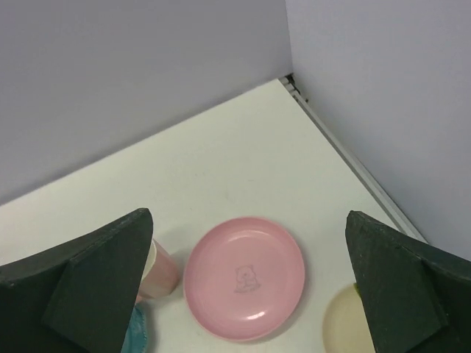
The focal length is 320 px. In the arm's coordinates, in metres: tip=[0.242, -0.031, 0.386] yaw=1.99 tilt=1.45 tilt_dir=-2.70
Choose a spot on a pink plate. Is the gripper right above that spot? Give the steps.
Pink plate: pixel (244, 268)
Where the gripper would land: (301, 329)
Offset right in the picture ≈ -0.088 m
Offset up in the picture ≈ 0.096 m
Picture right, in the arm's axes = (cos(yaw), sin(yaw)) = (cos(1.99), sin(1.99)) = (-0.407, 0.913)
Picture up, in the arm's axes = (-sin(yaw), cos(yaw)) = (-0.913, -0.407)
Move = offset right × picture right + offset up × picture up = -0.088 × (-0.407, 0.913) + 0.096 × (-0.913, -0.407) = (-0.052, -0.119) m
Goal = tip + move = (0.242, -0.031) + (-0.052, -0.119) = (0.190, -0.150) m
Distance to move = √((-0.052)² + (-0.119)²) = 0.130 m
Lined up (within 0.02 m)? 0.130 ≥ 0.02, so no
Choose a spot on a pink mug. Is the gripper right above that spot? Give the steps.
Pink mug: pixel (160, 275)
Where the gripper would land: (301, 329)
Offset right in the picture ≈ -0.200 m
Offset up in the picture ≈ 0.069 m
Picture right, in the arm's axes = (cos(yaw), sin(yaw)) = (cos(1.99), sin(1.99)) = (-0.407, 0.913)
Picture up, in the arm's axes = (-sin(yaw), cos(yaw)) = (-0.913, -0.407)
Move = offset right × picture right + offset up × picture up = -0.200 × (-0.407, 0.913) + 0.069 × (-0.913, -0.407) = (0.018, -0.211) m
Goal = tip + move = (0.242, -0.031) + (0.018, -0.211) = (0.260, -0.242) m
Distance to move = √(0.018² + (-0.211)²) = 0.212 m
Lined up (within 0.02 m)? 0.212 ≥ 0.02, so no
